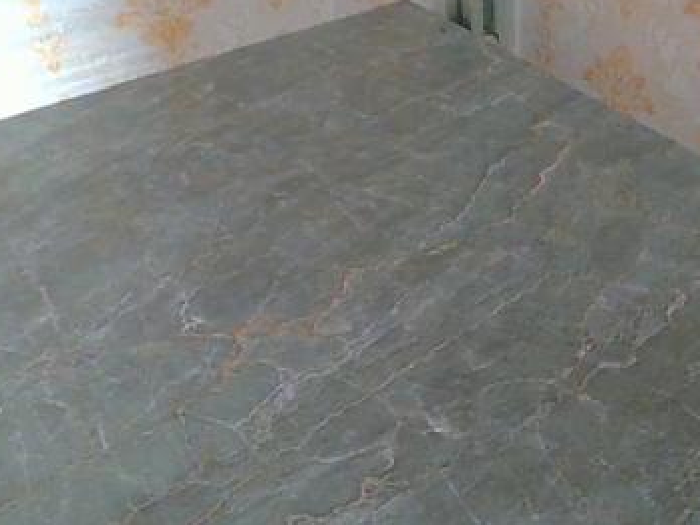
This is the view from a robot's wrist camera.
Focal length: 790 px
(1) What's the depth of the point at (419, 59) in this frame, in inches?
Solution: about 17.8 inches
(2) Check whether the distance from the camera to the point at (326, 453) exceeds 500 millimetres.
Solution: no
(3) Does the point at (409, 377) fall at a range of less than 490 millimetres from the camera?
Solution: yes
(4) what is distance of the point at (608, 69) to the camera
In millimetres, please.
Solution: about 453 millimetres
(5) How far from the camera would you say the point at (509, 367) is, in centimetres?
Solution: about 25.5 centimetres
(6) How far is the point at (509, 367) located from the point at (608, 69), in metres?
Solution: about 0.263 metres
